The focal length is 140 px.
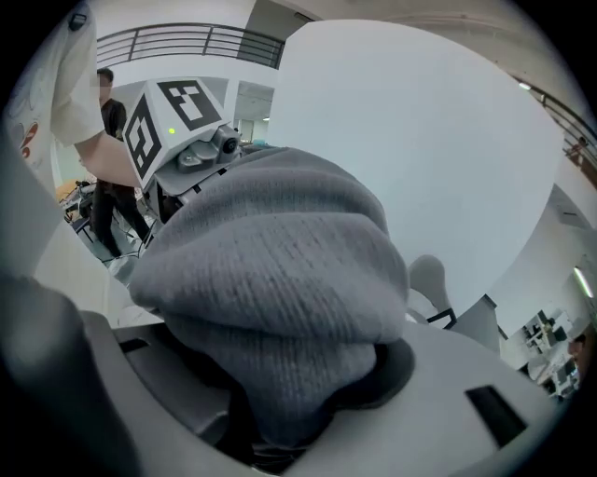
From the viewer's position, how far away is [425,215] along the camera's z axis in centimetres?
80.7

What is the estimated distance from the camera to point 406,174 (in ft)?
2.836

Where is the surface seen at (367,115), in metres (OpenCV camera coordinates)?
(0.632, -1.116, 0.954)

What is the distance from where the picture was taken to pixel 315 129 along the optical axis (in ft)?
4.927

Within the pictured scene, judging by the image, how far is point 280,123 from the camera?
83.43 inches

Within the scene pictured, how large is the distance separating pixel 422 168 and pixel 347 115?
3.005ft

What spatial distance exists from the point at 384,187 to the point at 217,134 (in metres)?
1.262

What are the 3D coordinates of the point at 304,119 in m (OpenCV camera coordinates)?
(0.089, -1.652, 1.622)

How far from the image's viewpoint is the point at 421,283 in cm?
74.1

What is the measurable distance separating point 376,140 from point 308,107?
1197 mm

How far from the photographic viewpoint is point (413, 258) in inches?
36.40

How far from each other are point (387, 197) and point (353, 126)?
2.597 ft

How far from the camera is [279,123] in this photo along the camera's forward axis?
2145 mm

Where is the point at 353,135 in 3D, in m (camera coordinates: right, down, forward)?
(0.535, -1.000, 1.143)

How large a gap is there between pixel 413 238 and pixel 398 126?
0.902m

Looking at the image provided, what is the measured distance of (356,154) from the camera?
1168 millimetres

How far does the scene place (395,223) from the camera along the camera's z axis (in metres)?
1.020
